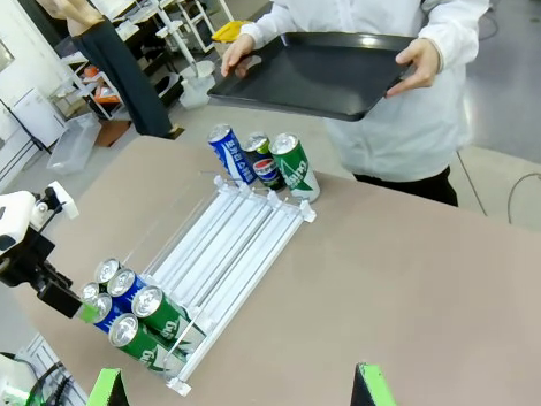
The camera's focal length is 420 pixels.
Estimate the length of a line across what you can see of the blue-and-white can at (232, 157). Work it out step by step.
Physical span ≈ 13.3 cm
Edges: (215, 126), (246, 183)
Span in pixels = √((246 − 215)² + (183 − 126)²) = 65 px
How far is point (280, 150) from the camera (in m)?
0.67
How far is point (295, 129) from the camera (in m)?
2.38
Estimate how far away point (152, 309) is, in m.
0.56
